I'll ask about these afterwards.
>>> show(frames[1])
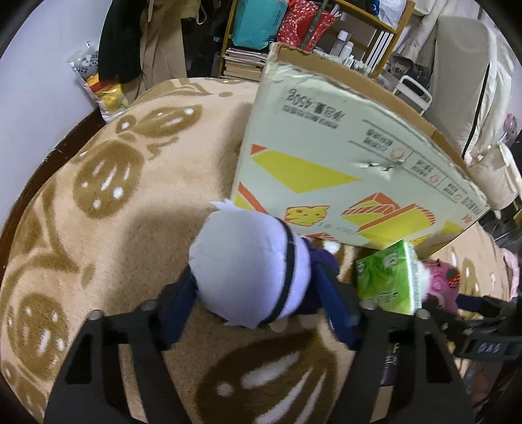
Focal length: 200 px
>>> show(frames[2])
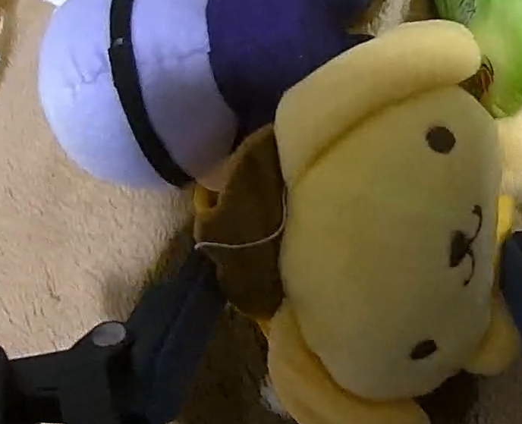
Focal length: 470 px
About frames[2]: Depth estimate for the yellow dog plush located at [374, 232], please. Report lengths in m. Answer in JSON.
{"result_m": 0.090}
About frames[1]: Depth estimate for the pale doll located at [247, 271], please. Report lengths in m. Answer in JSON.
{"result_m": 0.085}
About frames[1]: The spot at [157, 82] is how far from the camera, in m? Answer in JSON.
{"result_m": 0.679}
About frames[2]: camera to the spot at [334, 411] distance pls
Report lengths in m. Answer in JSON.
{"result_m": 0.102}
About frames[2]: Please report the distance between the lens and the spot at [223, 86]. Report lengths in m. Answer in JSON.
{"result_m": 0.117}
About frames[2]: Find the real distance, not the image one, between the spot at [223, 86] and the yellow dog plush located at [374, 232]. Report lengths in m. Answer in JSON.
{"result_m": 0.055}
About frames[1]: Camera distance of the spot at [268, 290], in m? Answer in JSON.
{"result_m": 0.083}
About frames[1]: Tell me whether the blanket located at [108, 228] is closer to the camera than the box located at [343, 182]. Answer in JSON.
{"result": false}
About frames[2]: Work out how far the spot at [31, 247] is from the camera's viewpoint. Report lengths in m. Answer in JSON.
{"result_m": 0.179}
